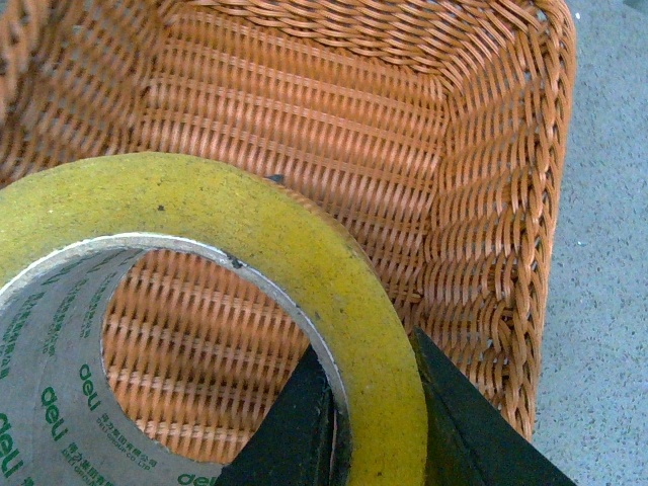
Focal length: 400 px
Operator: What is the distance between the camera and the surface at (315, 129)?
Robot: 22.3 centimeters.
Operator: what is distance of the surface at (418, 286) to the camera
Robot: 21.6 centimeters.
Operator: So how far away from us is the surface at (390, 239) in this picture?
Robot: 22.2 centimeters.
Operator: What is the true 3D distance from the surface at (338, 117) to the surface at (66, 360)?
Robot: 17.7 centimeters.
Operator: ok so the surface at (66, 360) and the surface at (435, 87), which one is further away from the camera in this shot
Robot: The surface at (435, 87).
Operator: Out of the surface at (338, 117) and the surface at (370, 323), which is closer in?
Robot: The surface at (370, 323).
